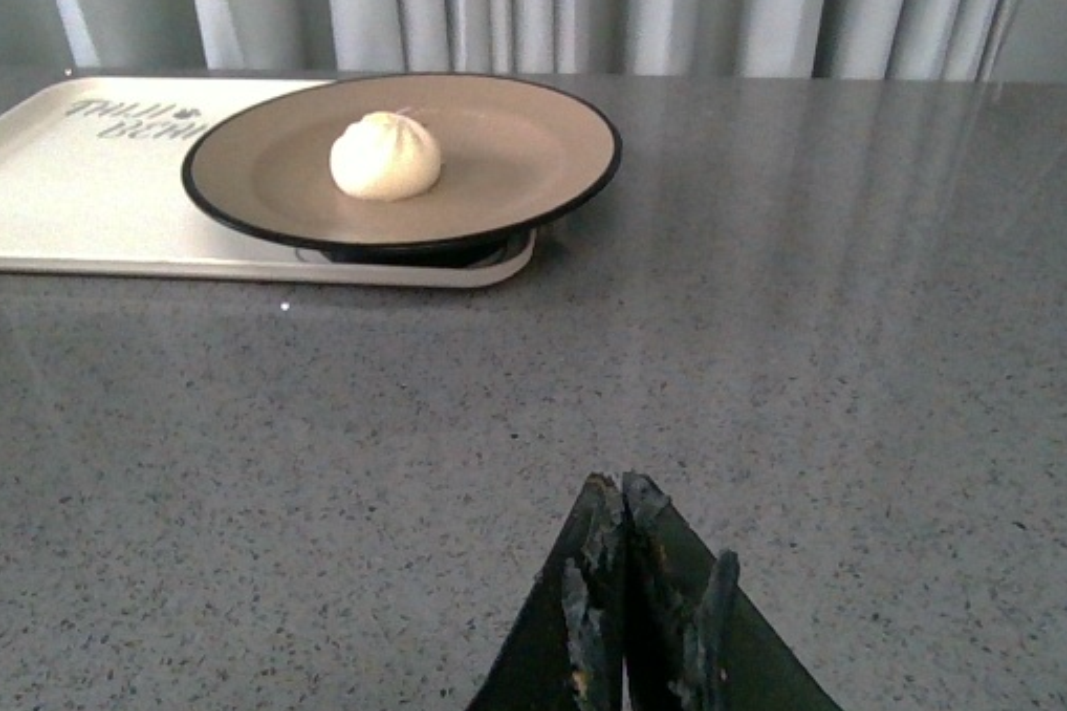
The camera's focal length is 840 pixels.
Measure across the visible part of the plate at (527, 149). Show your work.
Real size ≈ 21.4 cm
Opposite edges: (183, 181), (618, 152)
Size in pixels = √((618 − 183)² + (181 − 152)²) = 436 px
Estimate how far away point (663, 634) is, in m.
0.076
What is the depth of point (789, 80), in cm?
68.6
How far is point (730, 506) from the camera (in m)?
0.292
